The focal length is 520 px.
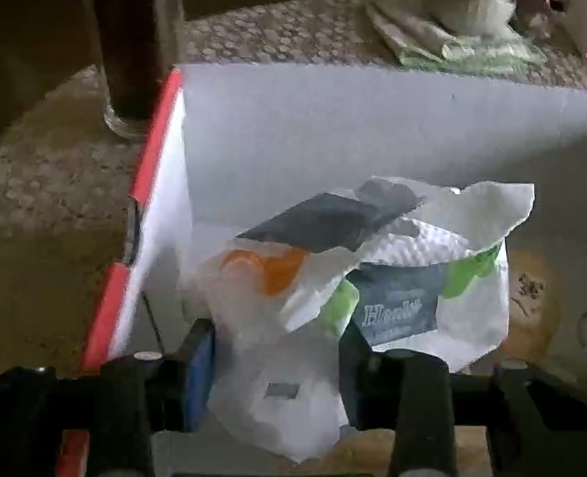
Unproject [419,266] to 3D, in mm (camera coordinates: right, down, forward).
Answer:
(39, 9, 156)

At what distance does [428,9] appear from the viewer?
46.7cm

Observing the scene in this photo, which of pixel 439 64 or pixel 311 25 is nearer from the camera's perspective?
pixel 439 64

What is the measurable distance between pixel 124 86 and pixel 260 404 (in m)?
0.266

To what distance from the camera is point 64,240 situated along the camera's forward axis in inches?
11.53

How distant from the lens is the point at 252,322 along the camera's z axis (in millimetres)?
138

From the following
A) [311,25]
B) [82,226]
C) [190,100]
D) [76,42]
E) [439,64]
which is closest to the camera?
[190,100]

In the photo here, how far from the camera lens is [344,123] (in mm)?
249

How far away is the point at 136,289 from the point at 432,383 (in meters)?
0.110

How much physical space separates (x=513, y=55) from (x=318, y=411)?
1.451 ft

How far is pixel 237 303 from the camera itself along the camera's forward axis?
0.143 metres

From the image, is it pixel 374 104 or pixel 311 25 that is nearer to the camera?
pixel 374 104

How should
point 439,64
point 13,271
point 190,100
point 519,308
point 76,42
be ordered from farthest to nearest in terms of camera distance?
point 76,42
point 439,64
point 13,271
point 190,100
point 519,308

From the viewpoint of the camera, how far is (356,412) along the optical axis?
104 millimetres

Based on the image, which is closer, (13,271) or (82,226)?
(13,271)

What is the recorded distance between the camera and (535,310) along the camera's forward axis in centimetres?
21.7

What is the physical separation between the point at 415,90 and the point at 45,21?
169.8 cm

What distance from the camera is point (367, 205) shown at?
16.7cm

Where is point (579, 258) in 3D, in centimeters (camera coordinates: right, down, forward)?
(18.3, 1.5, 29.6)

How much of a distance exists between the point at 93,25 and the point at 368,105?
188 millimetres

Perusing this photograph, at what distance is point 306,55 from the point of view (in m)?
0.440

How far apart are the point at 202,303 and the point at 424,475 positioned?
97 mm

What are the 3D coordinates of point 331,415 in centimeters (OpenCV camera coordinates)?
(1.0, 4.7, 13.3)
